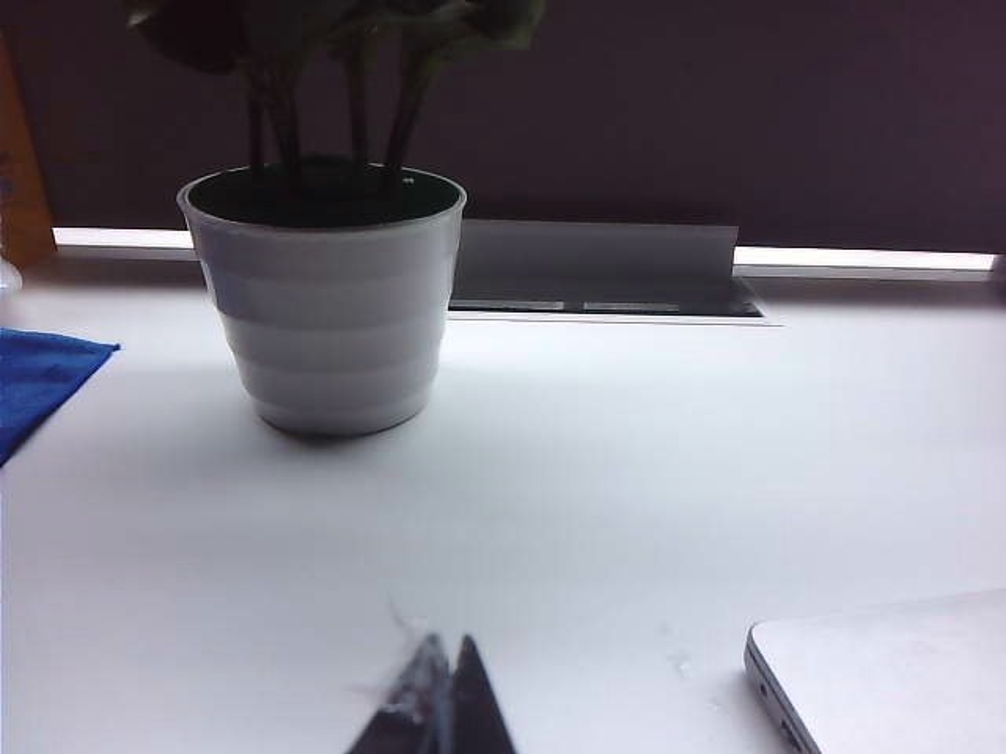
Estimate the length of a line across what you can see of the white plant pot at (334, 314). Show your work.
Real size ≈ 12.8 cm
Edge pixels: (215, 306), (445, 310)
Apparent size = √((445 − 215)² + (310 − 306)²) = 230 px
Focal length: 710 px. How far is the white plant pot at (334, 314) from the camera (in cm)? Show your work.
Depth = focal length × real size ÷ apparent size = 710 × 12.8 ÷ 230 = 39.5 cm
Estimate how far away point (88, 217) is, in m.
0.705
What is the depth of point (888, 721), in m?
0.251
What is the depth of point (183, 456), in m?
0.416
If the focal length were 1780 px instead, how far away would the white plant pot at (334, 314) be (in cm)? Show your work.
Depth = focal length × real size ÷ apparent size = 1780 × 12.8 ÷ 230 = 99.1 cm
